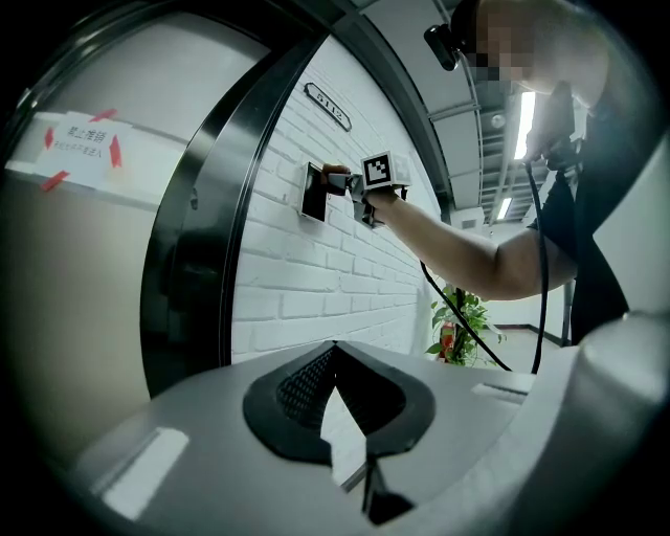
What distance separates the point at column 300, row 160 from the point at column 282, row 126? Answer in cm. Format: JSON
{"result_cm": 11.3}
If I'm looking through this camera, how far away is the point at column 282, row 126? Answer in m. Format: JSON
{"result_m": 0.329}
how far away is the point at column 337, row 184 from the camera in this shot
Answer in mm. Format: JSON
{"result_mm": 364}
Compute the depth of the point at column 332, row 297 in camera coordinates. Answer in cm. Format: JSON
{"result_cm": 44.9}
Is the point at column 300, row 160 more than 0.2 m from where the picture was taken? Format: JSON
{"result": true}
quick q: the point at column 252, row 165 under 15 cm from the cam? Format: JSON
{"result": false}
